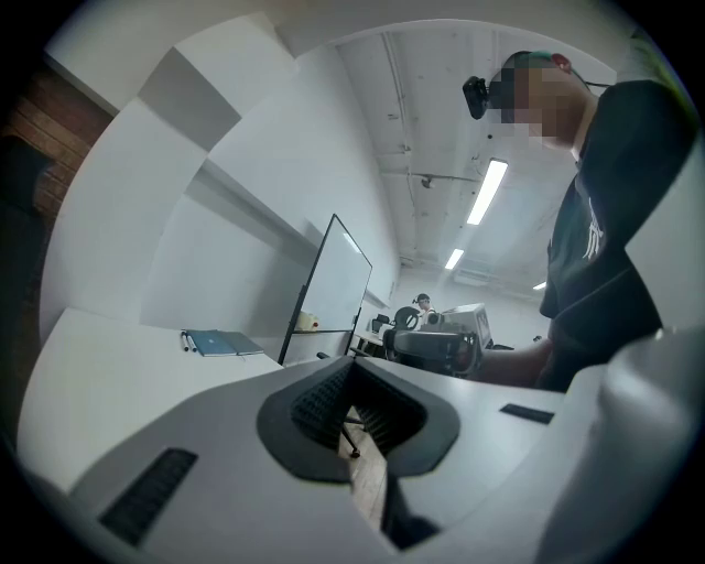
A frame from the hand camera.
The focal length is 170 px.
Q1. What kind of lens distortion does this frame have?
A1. Strong fisheye, with dark corners

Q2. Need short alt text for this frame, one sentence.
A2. Fisheye view from a gripper in a white room, with a person in a dark T-shirt on the right and a whiteboard behind.

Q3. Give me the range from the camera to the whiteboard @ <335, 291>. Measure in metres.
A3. 1.43

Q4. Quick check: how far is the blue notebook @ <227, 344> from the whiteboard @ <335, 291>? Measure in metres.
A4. 0.94

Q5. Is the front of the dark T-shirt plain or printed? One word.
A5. Printed

